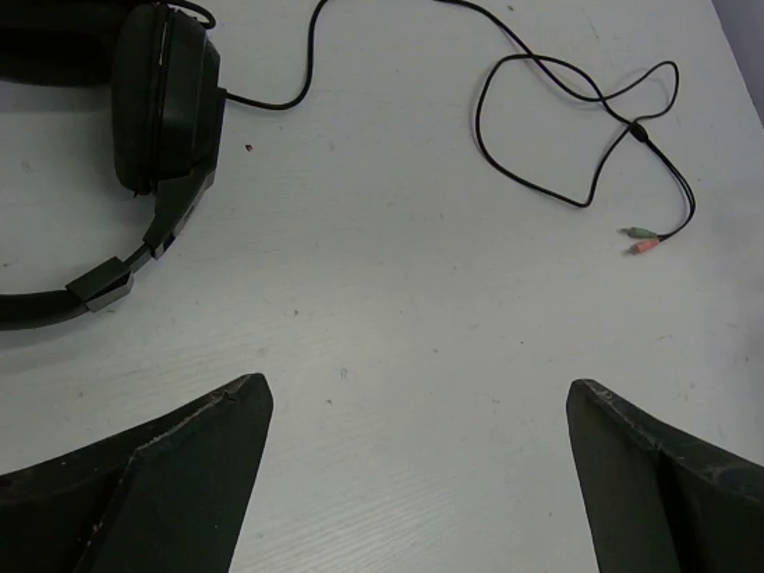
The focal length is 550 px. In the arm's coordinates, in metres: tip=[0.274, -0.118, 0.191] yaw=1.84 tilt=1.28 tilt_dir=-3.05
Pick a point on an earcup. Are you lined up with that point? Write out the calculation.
Earcup: pixel (165, 94)
Going straight down, the gripper lands at: (260, 454)
Gap right in the image ≈ -0.078 m
Gap up in the image ≈ 0.144 m
Image right, in the arm's axes = (cos(yaw), sin(yaw)) = (cos(1.84), sin(1.84)) = (-0.266, 0.964)
Image up, in the arm's axes = (-sin(yaw), cos(yaw)) = (-0.964, -0.266)
Move = gap right × image right + gap up × image up = -0.078 × (-0.266, 0.964) + 0.144 × (-0.964, -0.266) = (-0.118, -0.113) m
New position = tip + move = (0.274, -0.118) + (-0.118, -0.113) = (0.156, -0.231) m
Distance to move = √((-0.118)² + (-0.113)²) = 0.163 m
Lined up (within 0.02 m)? 0.163 ≥ 0.02, so no
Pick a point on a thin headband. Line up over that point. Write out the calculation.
Thin headband: pixel (105, 280)
Going straight down, the gripper lands at: (260, 454)
Gap right in the image ≈ -0.085 m
Gap up in the image ≈ 0.066 m
Image right, in the arm's axes = (cos(yaw), sin(yaw)) = (cos(1.84), sin(1.84)) = (-0.266, 0.964)
Image up, in the arm's axes = (-sin(yaw), cos(yaw)) = (-0.964, -0.266)
Move = gap right × image right + gap up × image up = -0.085 × (-0.266, 0.964) + 0.066 × (-0.964, -0.266) = (-0.041, -0.099) m
New position = tip + move = (0.274, -0.118) + (-0.041, -0.099) = (0.233, -0.217) m
Distance to move = √((-0.041)² + (-0.099)²) = 0.107 m
Lined up to begin with (within 0.02 m)? 0.107 ≥ 0.02, so no
